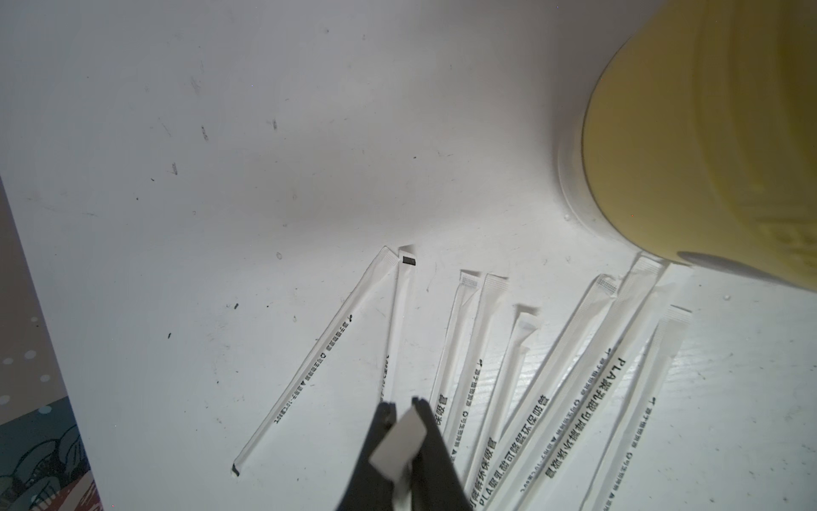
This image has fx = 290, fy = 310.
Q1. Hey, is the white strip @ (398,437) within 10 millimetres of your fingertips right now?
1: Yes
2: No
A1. 2

